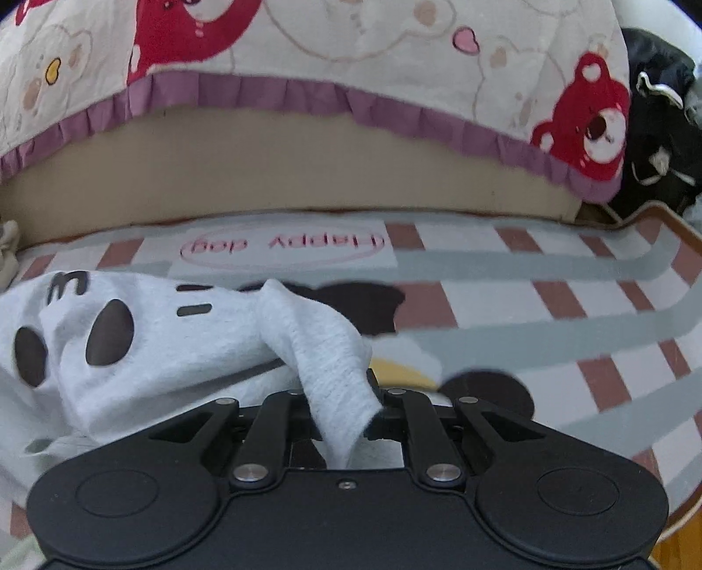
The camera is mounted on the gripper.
Prompt: From the camera's viewpoint, is the sofa at pixel (284, 176) closer in than point (168, 83)? Write 1 for yes and 0 for no.
Response: 0

Prompt: From the camera's viewpoint, is point (300, 421) closer in than point (504, 82)? Write 1 for yes and 0 for no.
Response: 1

Prompt: From the camera's viewpoint, is point (261, 539) closer in than point (442, 64)? Write 1 for yes and 0 for no.
Response: 1

Prompt: Say the depth of the checked rug at pixel (505, 307).
Response: Around 35.9 centimeters.

Prompt: How far does the sofa at pixel (284, 176) sit from the checked rug at pixel (505, 307)?
Response: I get 34.2 centimeters.

Prompt: Report the depth value at point (484, 275).
Response: It's roughly 39.7 centimeters from the lens.

Prompt: I'd like the distance from the camera to point (118, 82).
Response: Maybe 27.7 centimeters.

